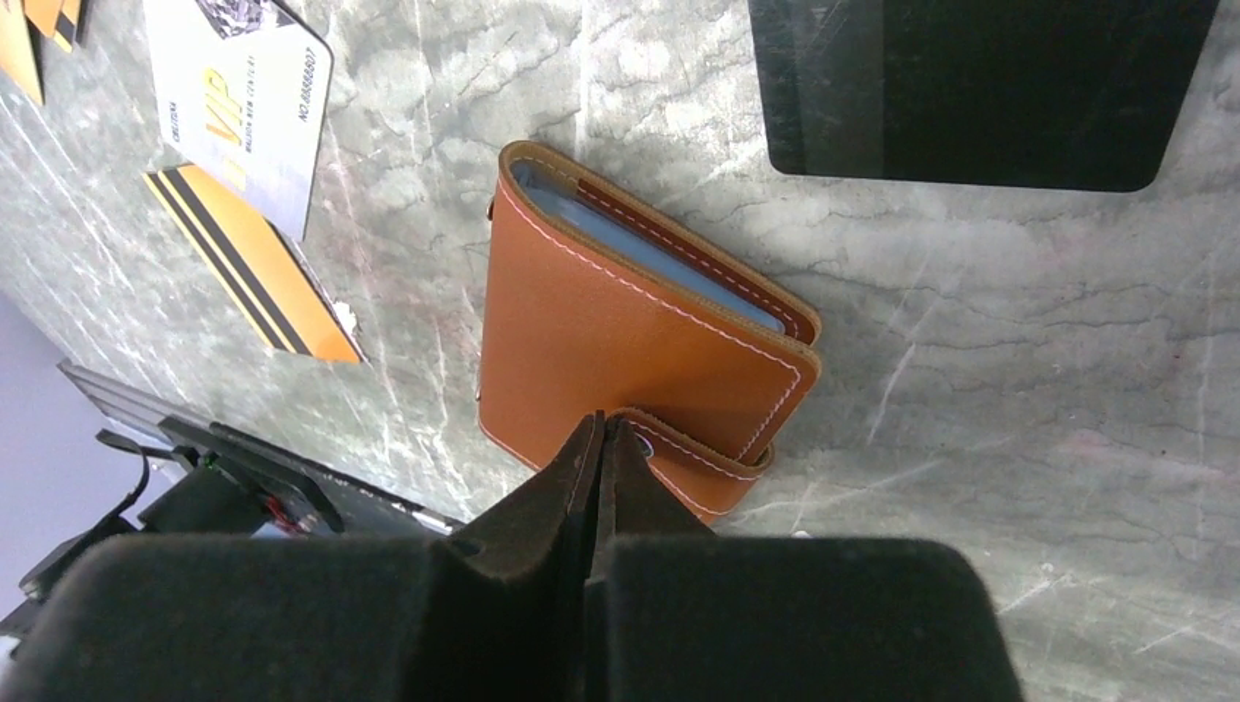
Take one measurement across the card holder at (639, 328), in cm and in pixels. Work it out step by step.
Physical size: about 7.3 cm
Opposite edges: (489, 278), (771, 438)
Apparent size = sqrt((771 - 489)^2 + (438 - 278)^2) = 324 px
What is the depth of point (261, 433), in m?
0.399
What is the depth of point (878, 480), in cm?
14.9
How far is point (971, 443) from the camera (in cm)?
12.8
